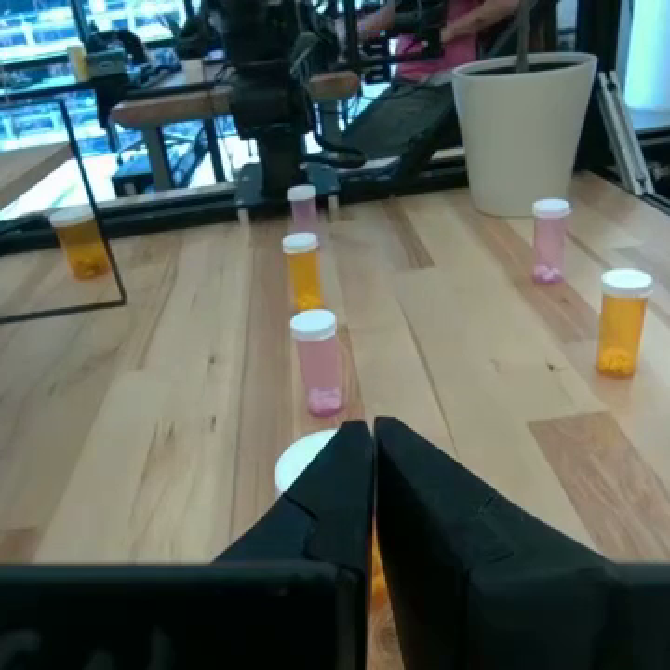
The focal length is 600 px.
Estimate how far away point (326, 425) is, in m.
0.361
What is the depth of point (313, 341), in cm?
33.9
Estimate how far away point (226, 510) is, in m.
0.310
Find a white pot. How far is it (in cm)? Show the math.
Pixel: (518, 129)
Endpoints: (525, 75), (525, 214)
Span in pixels = 214 - 75 = 139 px
True span ≈ 13.4 cm
Depth = focal length * true span / span in pixels = 600 * 13.4 / 139 = 57.8 cm
